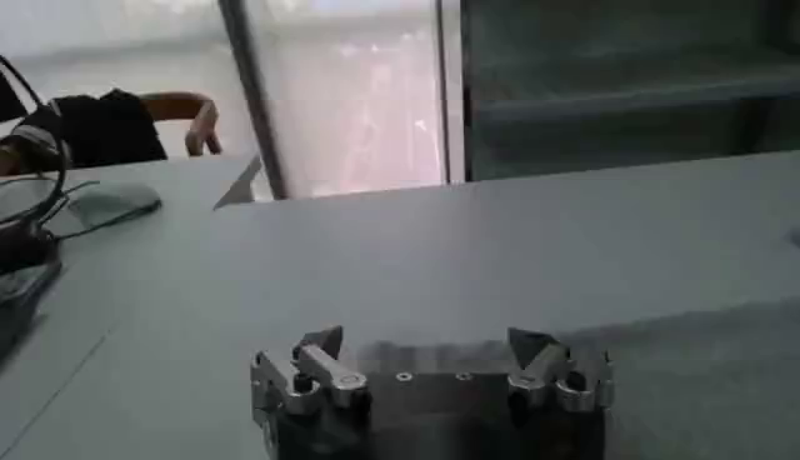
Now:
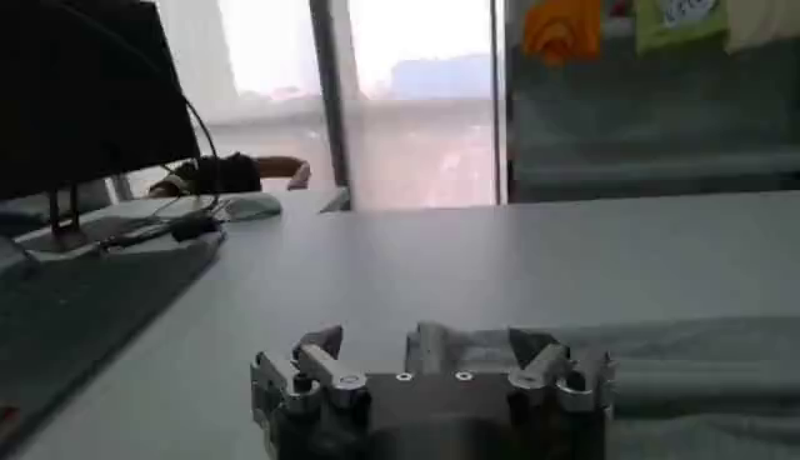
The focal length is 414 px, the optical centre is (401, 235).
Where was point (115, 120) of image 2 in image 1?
out of view
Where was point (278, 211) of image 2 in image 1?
[155, 206]
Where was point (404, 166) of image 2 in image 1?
[334, 94]
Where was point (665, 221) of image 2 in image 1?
[723, 211]
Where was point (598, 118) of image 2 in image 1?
[559, 27]
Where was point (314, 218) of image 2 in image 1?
[209, 218]
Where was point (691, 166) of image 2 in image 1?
[674, 89]
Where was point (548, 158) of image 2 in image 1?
[507, 82]
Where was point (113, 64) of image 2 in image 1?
out of view
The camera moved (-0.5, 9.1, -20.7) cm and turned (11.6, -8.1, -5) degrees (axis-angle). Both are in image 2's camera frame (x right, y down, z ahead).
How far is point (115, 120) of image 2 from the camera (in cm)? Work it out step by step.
Same point in image 1: out of view, so can't triangulate
Depth ≈ 76.2 cm
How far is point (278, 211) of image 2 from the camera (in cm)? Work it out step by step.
Same point in image 1: (155, 206)
Lens distortion: small
Without the rotation = (155, 206) rotated by (-11.6, 8.1, 5) degrees = (228, 272)
Disparity in y = 272 - 211 = 61 px
Pixels from centre = 272 - 235 = 37 px
Depth = (focal length × move down - pixels from centre × move ahead) / disparity = (414 × 9.1 - 37 × (-20.7)) / 61 = (3767.4 - (-765.9)) / 61 = 4533.3 / 61 = 74.3 cm
